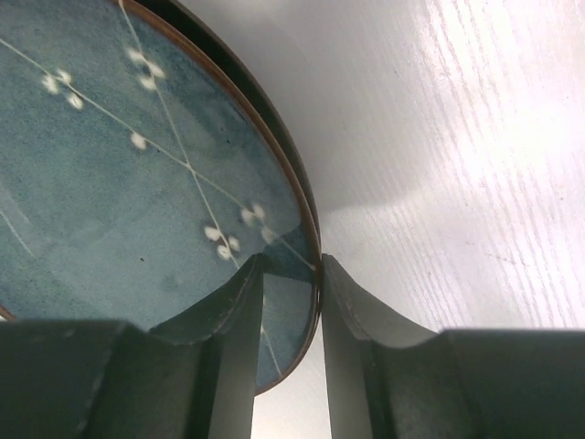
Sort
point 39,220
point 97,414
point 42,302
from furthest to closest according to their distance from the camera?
point 42,302, point 39,220, point 97,414

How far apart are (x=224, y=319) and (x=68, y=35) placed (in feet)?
0.411

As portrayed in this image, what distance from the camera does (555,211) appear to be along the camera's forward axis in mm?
150

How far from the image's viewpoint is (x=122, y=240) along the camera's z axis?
188 millimetres

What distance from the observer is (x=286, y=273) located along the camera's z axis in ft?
0.531

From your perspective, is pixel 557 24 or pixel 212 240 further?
pixel 212 240

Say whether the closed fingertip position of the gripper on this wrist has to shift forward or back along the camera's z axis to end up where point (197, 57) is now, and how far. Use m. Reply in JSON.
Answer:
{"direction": "back", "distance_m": 0.026}

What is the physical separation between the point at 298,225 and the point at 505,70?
0.096 metres

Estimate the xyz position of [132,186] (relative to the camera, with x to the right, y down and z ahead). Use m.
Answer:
(-0.077, -0.018, 0.169)

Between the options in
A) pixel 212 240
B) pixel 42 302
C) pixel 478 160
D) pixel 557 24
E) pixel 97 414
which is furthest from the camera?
pixel 42 302

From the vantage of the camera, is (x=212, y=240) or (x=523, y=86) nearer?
(x=523, y=86)

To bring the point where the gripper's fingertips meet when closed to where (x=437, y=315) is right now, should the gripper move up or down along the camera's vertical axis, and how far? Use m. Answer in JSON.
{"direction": "down", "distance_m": 0.031}

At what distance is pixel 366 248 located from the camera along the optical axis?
0.178m

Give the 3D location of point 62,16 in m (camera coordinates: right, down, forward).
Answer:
(-0.083, -0.074, 0.127)

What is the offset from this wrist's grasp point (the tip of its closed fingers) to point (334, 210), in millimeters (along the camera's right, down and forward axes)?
(21, -24, 23)

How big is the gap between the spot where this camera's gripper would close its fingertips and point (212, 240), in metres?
0.043

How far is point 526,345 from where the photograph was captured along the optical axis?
0.107ft

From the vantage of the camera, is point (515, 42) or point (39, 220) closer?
point (515, 42)

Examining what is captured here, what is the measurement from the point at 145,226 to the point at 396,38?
14.1 cm

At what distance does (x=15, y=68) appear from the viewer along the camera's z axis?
147mm

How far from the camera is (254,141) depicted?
13.4cm

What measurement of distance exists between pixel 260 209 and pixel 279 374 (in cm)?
8.9

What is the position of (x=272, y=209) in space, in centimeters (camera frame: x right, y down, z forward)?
(-0.9, -0.6, 14.9)

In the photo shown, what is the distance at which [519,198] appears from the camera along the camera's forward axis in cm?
15.0

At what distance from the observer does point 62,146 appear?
0.548 feet
